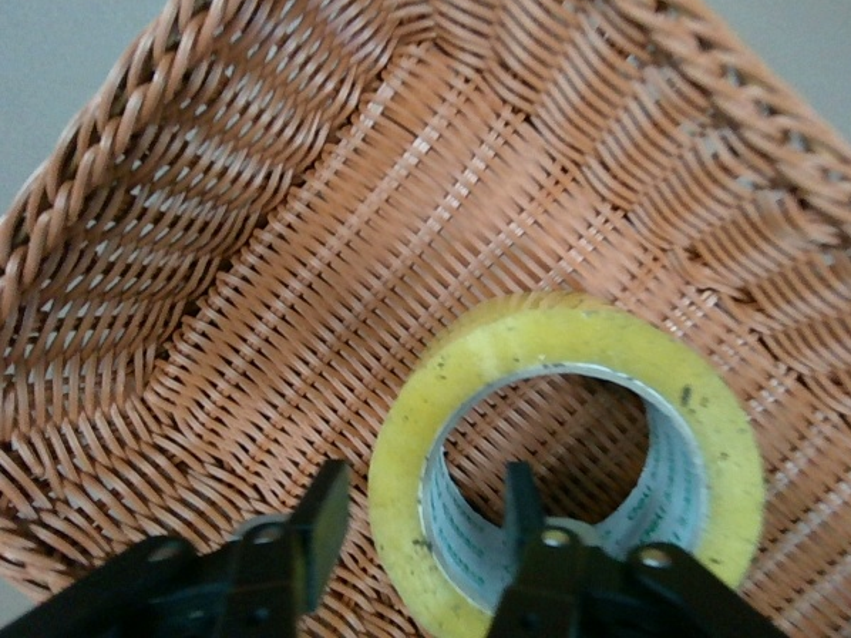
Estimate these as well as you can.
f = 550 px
* **claw alignment to the yellow translucent tape roll near (693, 499):** 7.9cm right, 0.5cm up.
* **the brown basket near (343, 150) lateral side vs the fingertips:** Left.
* **the brown basket near (343, 150) forward separation from the jaw tips along the gripper's pointing direction:** 4.3cm.
* **wrist frame vert delta from the tool axis to the brown basket near (343, 150):** 11.3cm up.
* **the yellow translucent tape roll near (693, 499) depth value:** 16.1cm.
